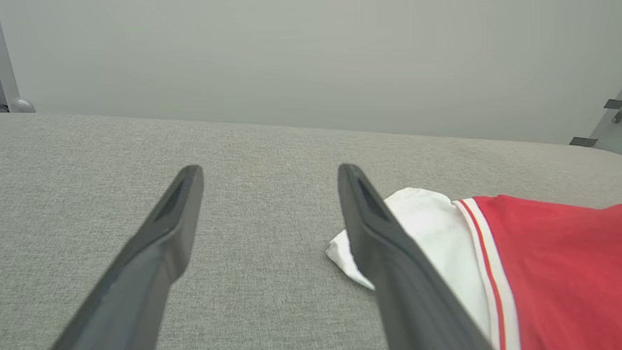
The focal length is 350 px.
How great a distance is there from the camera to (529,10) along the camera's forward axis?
2.033ft

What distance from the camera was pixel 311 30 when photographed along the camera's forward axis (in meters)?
0.581

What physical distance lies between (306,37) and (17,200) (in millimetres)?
490

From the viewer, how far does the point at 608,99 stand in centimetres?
76.3

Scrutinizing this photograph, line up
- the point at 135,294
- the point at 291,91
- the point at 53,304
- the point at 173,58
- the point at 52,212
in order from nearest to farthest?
the point at 135,294, the point at 53,304, the point at 52,212, the point at 173,58, the point at 291,91

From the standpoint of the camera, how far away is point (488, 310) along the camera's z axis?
24.7cm

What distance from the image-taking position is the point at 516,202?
1.024 feet

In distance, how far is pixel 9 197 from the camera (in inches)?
9.42

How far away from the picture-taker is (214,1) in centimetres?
52.7

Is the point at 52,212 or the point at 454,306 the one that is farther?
the point at 52,212

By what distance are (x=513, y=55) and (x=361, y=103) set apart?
0.925 ft

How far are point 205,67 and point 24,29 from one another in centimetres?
32.1

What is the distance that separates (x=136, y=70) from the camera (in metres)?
0.577

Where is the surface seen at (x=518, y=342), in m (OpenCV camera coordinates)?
(0.125, 0.102, 0.232)

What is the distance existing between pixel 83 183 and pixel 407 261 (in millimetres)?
286

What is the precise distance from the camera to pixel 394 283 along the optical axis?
75 mm

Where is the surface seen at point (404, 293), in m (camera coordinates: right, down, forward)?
(0.018, 0.023, 0.072)

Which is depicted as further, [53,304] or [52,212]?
[52,212]

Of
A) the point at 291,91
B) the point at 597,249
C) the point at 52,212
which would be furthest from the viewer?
the point at 291,91

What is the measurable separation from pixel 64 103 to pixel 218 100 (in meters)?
0.305

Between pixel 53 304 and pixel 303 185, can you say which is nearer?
pixel 53 304

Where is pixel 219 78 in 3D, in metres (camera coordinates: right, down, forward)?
(-0.168, -0.180, 0.610)

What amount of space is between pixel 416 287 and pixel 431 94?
0.679m
